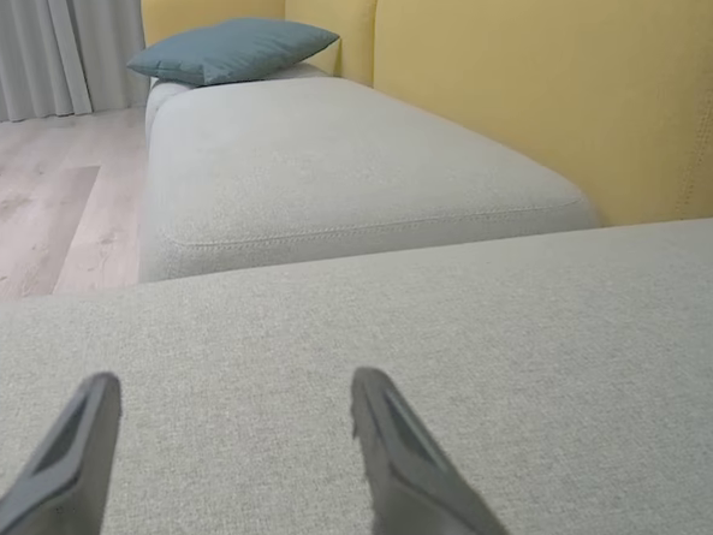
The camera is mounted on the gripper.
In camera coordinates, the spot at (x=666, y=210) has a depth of 77.2 centimetres.
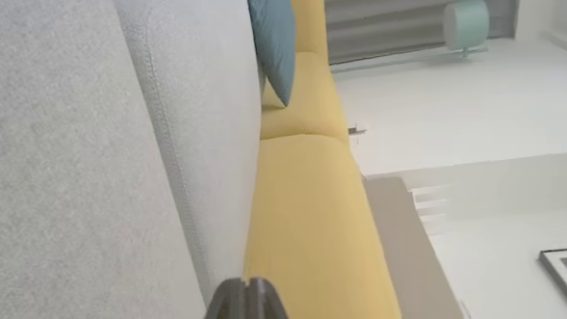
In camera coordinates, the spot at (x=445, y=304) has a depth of 133.8 centimetres.
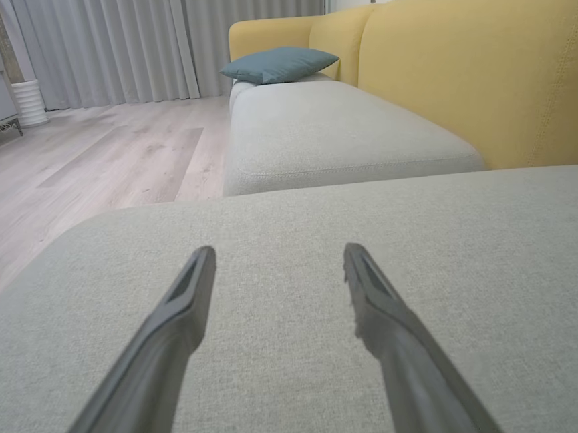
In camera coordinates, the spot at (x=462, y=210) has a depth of 38.4 centimetres.
